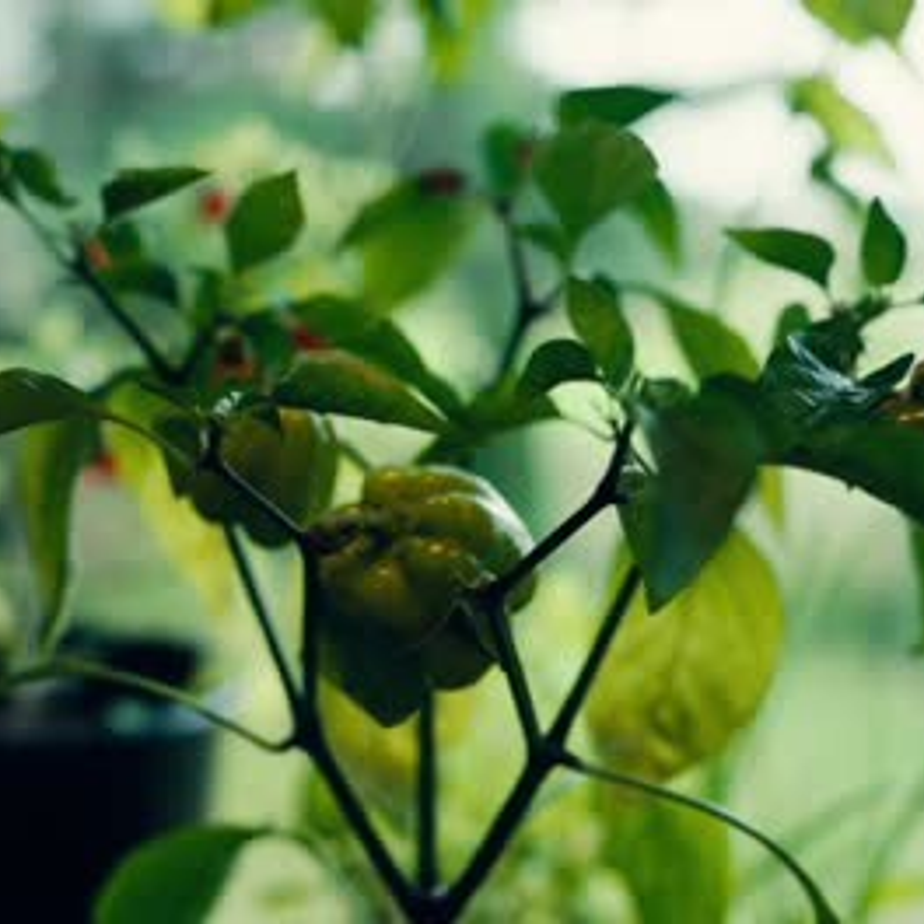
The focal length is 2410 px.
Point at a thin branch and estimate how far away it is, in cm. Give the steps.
Position in the image: (169, 698)
Edges: (54, 659), (292, 747)
Apparent span = sqrt((292 - 54)**2 + (747 - 659)**2) = 254 px
True span ~ 5.6 cm
Distance from the camera = focal length * true span / apparent span = 2410 * 5.6 / 254 = 53.1 cm
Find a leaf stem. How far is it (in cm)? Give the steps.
Position in the image: (264, 617)
Edges: (229, 526), (295, 705)
Apparent span = sqrt((295 - 229)**2 + (705 - 526)**2) = 191 px
True span ~ 4.0 cm
Distance from the camera = focal length * true span / apparent span = 2410 * 4.0 / 191 = 50.5 cm
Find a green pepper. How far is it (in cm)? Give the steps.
Position in the image: (411, 582)
Edges: (369, 712), (453, 470)
Apparent span = sqrt((453 - 369)**2 + (712 - 470)**2) = 256 px
True span ~ 4.8 cm
Distance from the camera = focal length * true span / apparent span = 2410 * 4.8 / 256 = 45.2 cm
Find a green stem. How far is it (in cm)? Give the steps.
Position in the image: (428, 799)
Edges: (428, 691), (428, 890)
Apparent span = 890 - 691 = 199 px
True span ~ 4.4 cm
Distance from the camera = focal length * true span / apparent span = 2410 * 4.4 / 199 = 53.3 cm
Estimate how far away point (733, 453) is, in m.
0.386
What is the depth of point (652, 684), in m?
0.543
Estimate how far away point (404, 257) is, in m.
0.630
